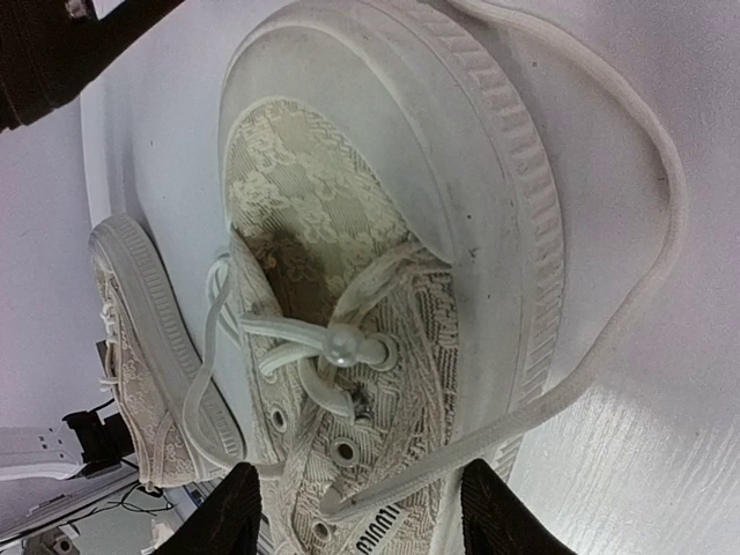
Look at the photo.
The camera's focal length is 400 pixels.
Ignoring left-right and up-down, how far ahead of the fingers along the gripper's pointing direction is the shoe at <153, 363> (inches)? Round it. 6 inches
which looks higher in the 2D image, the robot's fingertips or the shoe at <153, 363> the shoe at <153, 363>
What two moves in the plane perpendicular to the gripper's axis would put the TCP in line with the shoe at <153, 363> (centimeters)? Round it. 16 centimeters to the left / 9 centimeters down
